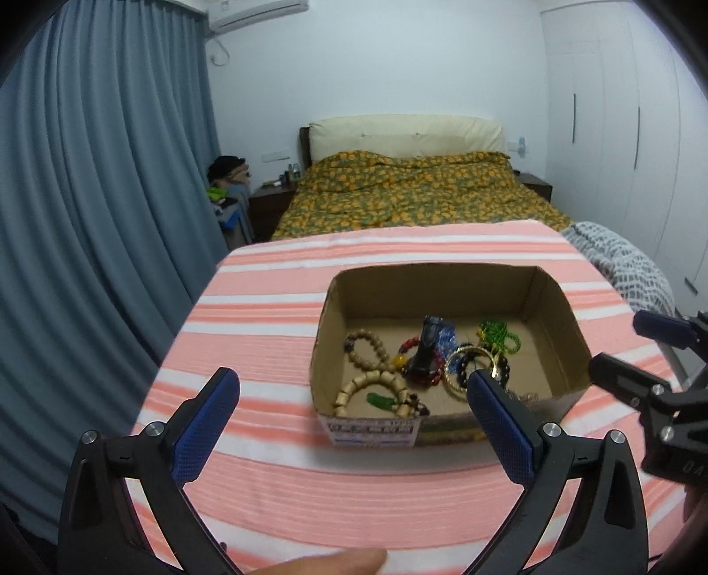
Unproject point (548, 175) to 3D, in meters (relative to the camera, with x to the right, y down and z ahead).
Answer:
(2.001, -1.193, 2.056)

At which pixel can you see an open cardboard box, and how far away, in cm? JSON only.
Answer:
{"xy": [376, 428], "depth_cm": 21.6}

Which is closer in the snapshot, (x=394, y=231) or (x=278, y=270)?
(x=278, y=270)

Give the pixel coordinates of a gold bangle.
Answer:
(463,367)

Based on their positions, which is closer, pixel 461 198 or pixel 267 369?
pixel 267 369

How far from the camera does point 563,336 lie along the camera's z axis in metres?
0.261

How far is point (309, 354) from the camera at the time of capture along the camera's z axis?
366 millimetres

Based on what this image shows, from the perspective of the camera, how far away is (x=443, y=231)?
0.609 metres

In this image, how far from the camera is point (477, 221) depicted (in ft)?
4.363

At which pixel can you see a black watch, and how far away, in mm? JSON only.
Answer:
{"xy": [424, 354], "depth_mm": 288}

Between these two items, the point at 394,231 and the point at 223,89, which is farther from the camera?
the point at 223,89

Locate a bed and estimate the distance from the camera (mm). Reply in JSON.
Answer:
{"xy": [421, 190], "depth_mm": 1702}

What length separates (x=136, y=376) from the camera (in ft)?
3.454

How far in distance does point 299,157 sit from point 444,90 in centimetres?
141.1

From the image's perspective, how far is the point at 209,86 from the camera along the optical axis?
164.1cm

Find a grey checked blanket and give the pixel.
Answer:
(620, 261)

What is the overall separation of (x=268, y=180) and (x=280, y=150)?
31.4cm

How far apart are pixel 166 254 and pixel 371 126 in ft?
5.697

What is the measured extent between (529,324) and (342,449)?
31.1 cm

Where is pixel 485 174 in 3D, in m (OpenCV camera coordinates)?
(1.009, -0.887, 1.747)

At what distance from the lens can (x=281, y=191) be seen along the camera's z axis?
82.81 inches

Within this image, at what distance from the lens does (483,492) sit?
0.636 feet

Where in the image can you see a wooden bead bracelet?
[370,379]
